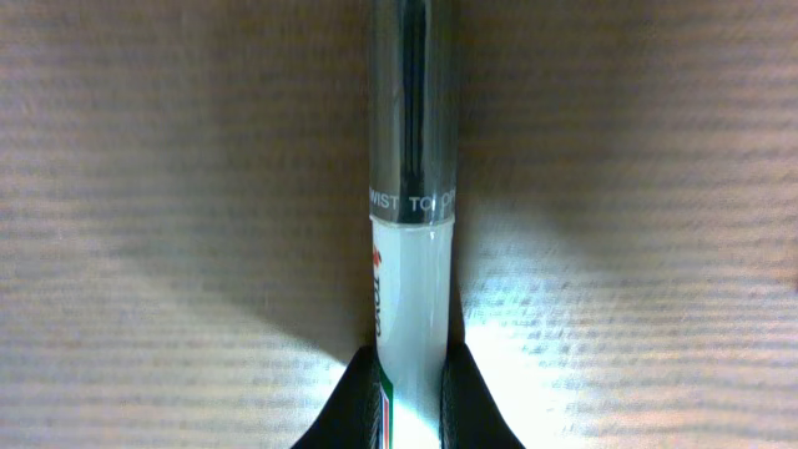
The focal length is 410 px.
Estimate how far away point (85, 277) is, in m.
0.086
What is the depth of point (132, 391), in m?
0.099
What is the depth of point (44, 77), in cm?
7.1
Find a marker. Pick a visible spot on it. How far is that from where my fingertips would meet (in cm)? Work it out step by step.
Where the fingertips would meet: pixel (398, 367), depth ≈ 9.5 cm
Marker: pixel (414, 92), depth ≈ 6.3 cm
Forward = object depth - fingertip depth = 6.3 - 9.5 = -3.2 cm
Right of the fingertips ≈ 0.3 cm
Down from the fingertips ≈ -5.4 cm
Total distance = √(forward² + right² + down²) = √((-3.2)² + 0.3² + (-5.4)²) = 6.3 cm
